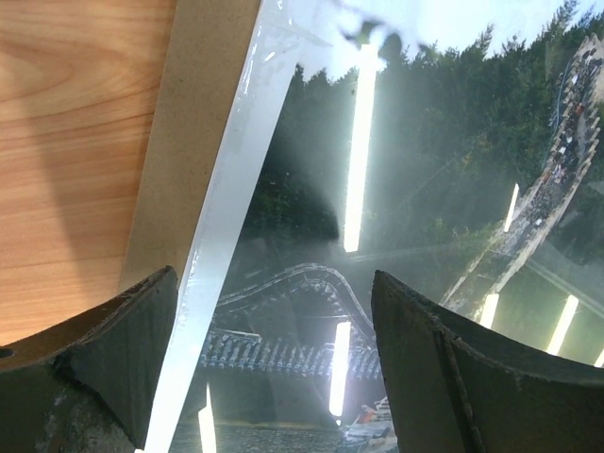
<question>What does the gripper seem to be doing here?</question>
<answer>Handling a framed or glossy picture</answer>
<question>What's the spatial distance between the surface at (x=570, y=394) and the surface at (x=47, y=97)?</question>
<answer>about 14.6 cm</answer>
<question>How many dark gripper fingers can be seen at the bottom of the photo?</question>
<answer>Two</answer>
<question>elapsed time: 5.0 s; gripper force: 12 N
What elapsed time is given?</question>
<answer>5.0 s</answer>
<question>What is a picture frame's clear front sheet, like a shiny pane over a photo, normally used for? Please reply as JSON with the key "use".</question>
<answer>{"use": "protecting the picture while letting it be seen"}</answer>
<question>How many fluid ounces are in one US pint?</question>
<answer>16 fluid ounces</answer>
